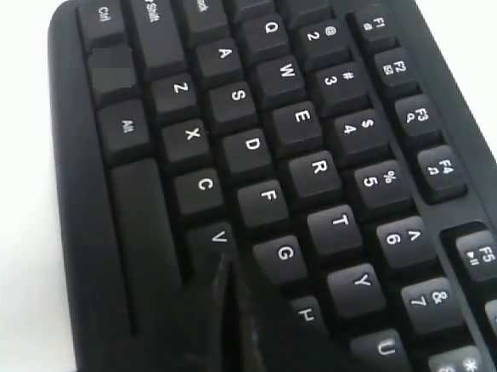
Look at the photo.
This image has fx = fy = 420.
### Tell me the gap between the fingertips and the keyboard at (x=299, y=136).
1) 3.1 cm 2) 1.7 cm 3) 5.8 cm
3

